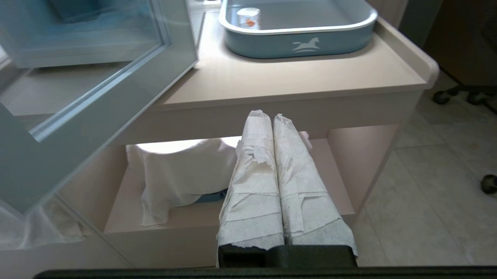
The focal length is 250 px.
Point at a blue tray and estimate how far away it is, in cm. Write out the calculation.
Pixel: (299, 38)
Opposite edges: (225, 29), (372, 29)
Span in pixels = 372 - 225 = 147 px
True span ≈ 30.7 cm
Distance = focal length * true span / span in pixels = 250 * 30.7 / 147 = 52.2 cm
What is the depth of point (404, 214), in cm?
120.6
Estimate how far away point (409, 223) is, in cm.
117.5
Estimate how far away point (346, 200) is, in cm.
83.2
